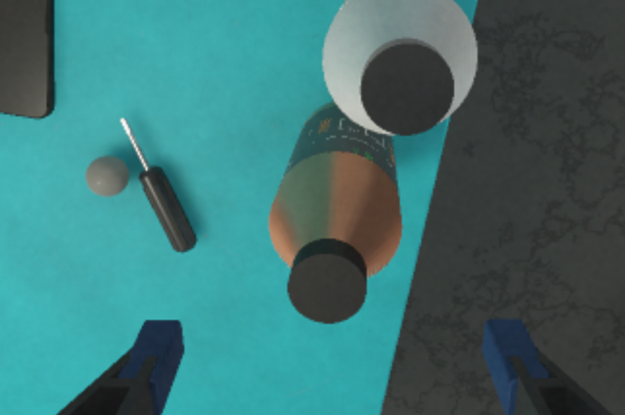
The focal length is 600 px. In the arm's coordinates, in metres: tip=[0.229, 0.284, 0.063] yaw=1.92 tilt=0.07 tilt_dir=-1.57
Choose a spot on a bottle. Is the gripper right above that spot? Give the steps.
Bottle: pixel (336, 214)
Going straight down, the gripper lands at: (349, 172)
Gap right in the picture ~ -0.004 m
Gap up in the picture ~ -0.011 m
Picture right, in the arm's axes = (cos(yaw), sin(yaw)) = (cos(1.92), sin(1.92)) = (-0.342, 0.940)
Picture up, in the arm's axes = (-sin(yaw), cos(yaw)) = (-0.940, -0.342)
Move = gap right * picture right + gap up * picture up = -0.004 * (-0.342, 0.940) + (-0.011) * (-0.940, -0.342) = (0.012, 0.000) m
Goal = tip + move = (0.229, 0.284) + (0.012, 0.000) = (0.241, 0.284) m
Distance to move = sqrt(0.012**2 + 0.000**2) = 0.012 m
Lined up (within 0.02 m)? 0.012 < 0.02, so yes
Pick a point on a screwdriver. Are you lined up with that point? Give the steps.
Screwdriver: pixel (164, 200)
Going straight down, the gripper lands at: (349, 172)
Gap right in the picture ~ -0.127 m
Gap up in the picture ~ -0.063 m
Picture right, in the arm's axes = (cos(yaw), sin(yaw)) = (cos(1.92), sin(1.92)) = (-0.342, 0.940)
Picture up, in the arm's axes = (-sin(yaw), cos(yaw)) = (-0.940, -0.342)
Move = gap right * picture right + gap up * picture up = -0.127 * (-0.342, 0.940) + (-0.063) * (-0.940, -0.342) = (0.103, -0.098) m
Goal = tip + move = (0.229, 0.284) + (0.103, -0.098) = (0.332, 0.186) m
Distance to move = sqrt(0.103**2 + (-0.098)**2) = 0.142 m
Lined up (within 0.02 m)? 0.142 >= 0.02, so no
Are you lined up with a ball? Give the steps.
Ball: pixel (107, 175)
Going straight down, the gripper lands at: (349, 172)
Gap right in the picture ~ -0.159 m
Gap up in the picture ~ -0.043 m
Picture right, in the arm's axes = (cos(yaw), sin(yaw)) = (cos(1.92), sin(1.92)) = (-0.342, 0.940)
Picture up, in the arm's axes = (-sin(yaw), cos(yaw)) = (-0.940, -0.342)
Move = gap right * picture right + gap up * picture up = -0.159 * (-0.342, 0.940) + (-0.043) * (-0.940, -0.342) = (0.095, -0.135) m
Goal = tip + move = (0.229, 0.284) + (0.095, -0.135) = (0.324, 0.149) m
Distance to move = sqrt(0.095**2 + (-0.135)**2) = 0.165 m
Lined up (within 0.02 m)? 0.165 >= 0.02, so no
